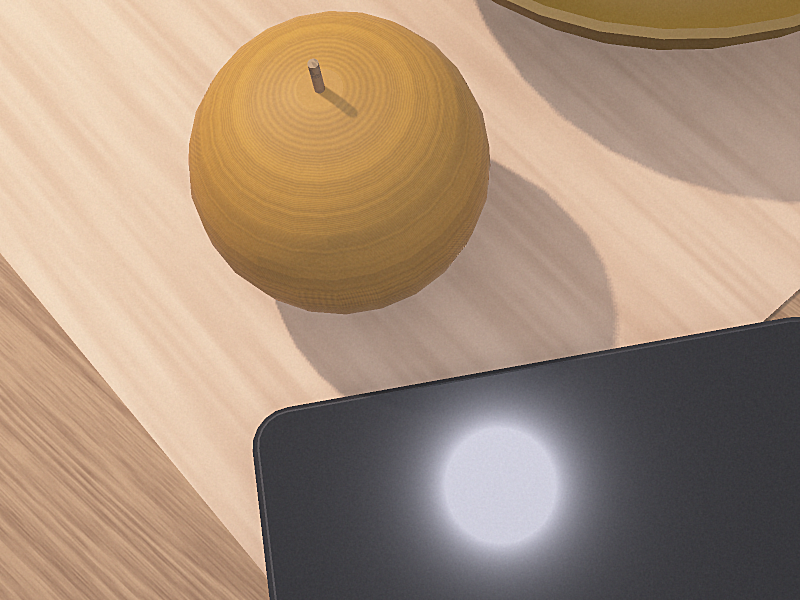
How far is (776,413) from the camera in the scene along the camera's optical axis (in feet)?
1.044

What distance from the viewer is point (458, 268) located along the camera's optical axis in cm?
35.1

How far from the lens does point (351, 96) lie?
0.294 metres

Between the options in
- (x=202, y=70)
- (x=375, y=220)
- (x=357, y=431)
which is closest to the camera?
(x=375, y=220)

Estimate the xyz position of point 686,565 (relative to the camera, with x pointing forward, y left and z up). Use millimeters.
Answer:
(306, -67, -62)

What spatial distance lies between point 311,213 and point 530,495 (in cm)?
8.7

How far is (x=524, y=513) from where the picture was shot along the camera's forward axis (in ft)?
1.031

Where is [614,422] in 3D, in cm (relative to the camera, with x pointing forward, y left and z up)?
(32.1, -5.3, -3.0)

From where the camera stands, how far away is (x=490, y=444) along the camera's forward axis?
0.322 m

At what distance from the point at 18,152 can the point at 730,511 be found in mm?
221

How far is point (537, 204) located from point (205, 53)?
0.110 meters

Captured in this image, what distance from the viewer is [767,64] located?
1.204 ft

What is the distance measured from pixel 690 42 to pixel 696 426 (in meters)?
0.094

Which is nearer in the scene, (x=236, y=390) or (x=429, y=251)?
(x=429, y=251)

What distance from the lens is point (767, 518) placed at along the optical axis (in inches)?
12.14

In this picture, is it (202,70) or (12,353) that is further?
(202,70)

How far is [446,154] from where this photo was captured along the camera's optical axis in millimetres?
300

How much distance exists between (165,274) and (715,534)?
0.160 metres

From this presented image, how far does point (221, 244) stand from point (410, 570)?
0.090 metres

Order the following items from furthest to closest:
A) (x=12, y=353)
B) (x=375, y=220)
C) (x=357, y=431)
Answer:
(x=12, y=353) → (x=357, y=431) → (x=375, y=220)

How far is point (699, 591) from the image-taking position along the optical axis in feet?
0.994

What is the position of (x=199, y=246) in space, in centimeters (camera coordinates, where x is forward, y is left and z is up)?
(36.1, 5.5, 1.5)
